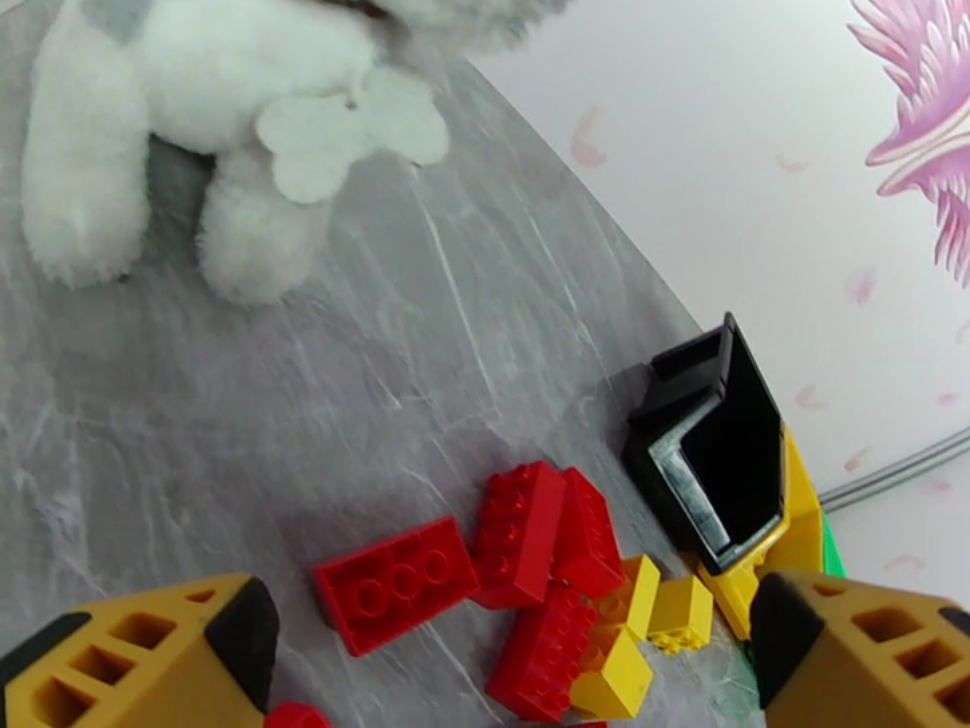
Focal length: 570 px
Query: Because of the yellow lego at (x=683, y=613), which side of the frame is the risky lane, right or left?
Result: right
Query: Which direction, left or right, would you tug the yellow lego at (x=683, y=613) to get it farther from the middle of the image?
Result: right
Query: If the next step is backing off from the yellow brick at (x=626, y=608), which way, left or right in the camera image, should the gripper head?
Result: left
